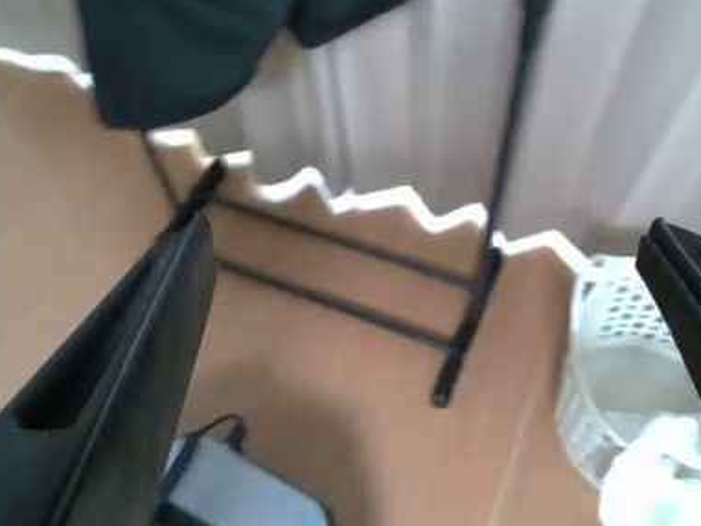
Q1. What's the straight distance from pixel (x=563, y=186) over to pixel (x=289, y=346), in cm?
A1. 68.3 centimetres.

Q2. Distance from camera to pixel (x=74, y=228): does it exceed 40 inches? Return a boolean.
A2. True

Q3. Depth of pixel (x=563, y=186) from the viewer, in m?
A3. 1.231 metres.

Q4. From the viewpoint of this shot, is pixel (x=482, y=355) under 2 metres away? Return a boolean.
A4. True

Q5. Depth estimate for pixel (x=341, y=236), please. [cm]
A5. 146.6 centimetres.

